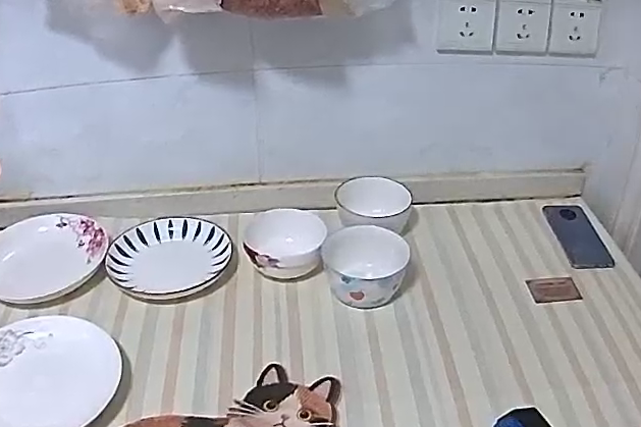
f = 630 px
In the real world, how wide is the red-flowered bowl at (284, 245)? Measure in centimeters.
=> Roughly 11.6 cm.
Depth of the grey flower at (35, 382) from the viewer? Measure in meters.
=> Somewhere near 0.765 m.
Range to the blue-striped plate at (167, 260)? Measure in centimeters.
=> 95.7 cm from the camera.
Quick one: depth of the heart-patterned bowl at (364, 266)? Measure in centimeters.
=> Roughly 83.1 cm from the viewpoint.
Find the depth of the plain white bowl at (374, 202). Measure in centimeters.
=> The camera is 94.2 cm from the plain white bowl at (374, 202).
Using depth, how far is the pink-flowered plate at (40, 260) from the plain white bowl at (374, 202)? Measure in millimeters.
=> Just about 532 mm.
